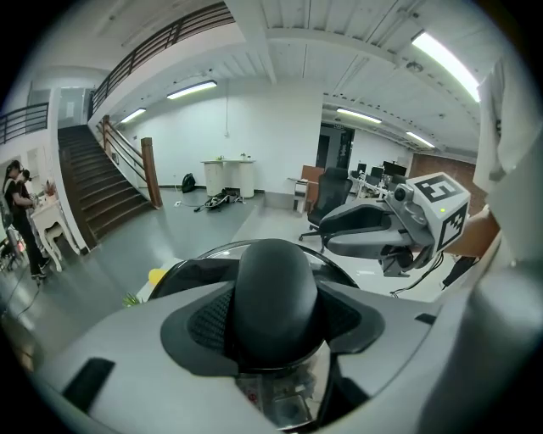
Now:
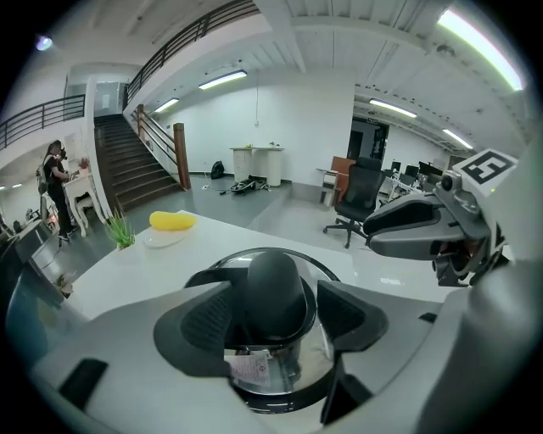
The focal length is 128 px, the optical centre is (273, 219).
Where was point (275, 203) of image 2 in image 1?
[251, 216]
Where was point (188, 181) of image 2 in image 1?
[159, 199]
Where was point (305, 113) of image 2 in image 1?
[275, 123]
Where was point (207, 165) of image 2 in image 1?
[177, 178]
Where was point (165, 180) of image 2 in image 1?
[135, 199]
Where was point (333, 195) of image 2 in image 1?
[305, 203]
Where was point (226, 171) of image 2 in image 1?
[197, 183]
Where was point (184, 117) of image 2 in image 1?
[151, 128]
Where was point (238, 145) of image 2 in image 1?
[209, 158]
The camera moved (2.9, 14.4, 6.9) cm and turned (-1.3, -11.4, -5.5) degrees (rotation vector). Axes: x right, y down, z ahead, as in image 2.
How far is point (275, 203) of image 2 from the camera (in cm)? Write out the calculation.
In image 1: (251, 216)
Lens distortion: small
With the camera's turn undone = (251, 216) rotated by (1.3, 11.4, 5.5) degrees = (277, 212)
Disparity in y = 212 − 203 = 9 px, too small to triangulate
Depth ≈ 193.8 cm
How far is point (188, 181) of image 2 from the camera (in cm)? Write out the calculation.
In image 1: (159, 199)
Lens distortion: too large to triangulate
Depth ≈ 225.0 cm
